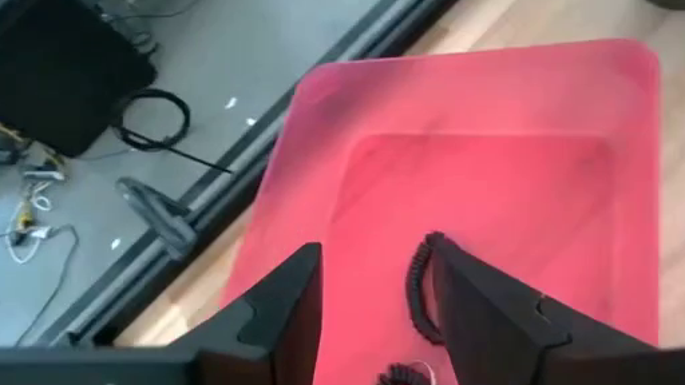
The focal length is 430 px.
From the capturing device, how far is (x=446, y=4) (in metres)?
0.337

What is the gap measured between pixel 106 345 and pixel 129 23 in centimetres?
237.6

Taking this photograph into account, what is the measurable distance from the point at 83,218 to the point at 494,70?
197.8cm

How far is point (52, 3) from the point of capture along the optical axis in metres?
1.699

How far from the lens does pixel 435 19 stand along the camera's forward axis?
1.110 feet

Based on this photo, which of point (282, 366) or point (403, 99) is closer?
point (282, 366)

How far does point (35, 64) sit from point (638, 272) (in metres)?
2.152

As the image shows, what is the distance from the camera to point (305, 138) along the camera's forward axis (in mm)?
283

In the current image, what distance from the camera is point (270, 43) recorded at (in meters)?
1.806

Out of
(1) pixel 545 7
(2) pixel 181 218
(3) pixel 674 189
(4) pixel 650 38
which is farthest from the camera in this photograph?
(2) pixel 181 218

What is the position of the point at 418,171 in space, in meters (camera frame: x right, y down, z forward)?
(0.050, -0.014, 0.290)

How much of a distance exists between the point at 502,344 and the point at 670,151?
225 millimetres

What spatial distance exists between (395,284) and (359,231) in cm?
4.4

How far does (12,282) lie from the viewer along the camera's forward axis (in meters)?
1.833

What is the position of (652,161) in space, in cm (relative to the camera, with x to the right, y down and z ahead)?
(12.9, -1.3, 17.9)

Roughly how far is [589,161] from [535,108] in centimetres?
4.2

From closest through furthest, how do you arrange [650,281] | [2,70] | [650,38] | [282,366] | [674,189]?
[282,366]
[650,281]
[674,189]
[650,38]
[2,70]

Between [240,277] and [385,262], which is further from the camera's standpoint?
[385,262]

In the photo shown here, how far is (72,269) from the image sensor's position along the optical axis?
5.584 ft

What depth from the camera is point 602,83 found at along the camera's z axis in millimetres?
217

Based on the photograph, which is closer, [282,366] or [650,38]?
[282,366]

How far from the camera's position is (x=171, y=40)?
213.5 centimetres

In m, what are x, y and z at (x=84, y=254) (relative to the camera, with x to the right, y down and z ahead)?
(-1.024, 0.247, 1.707)
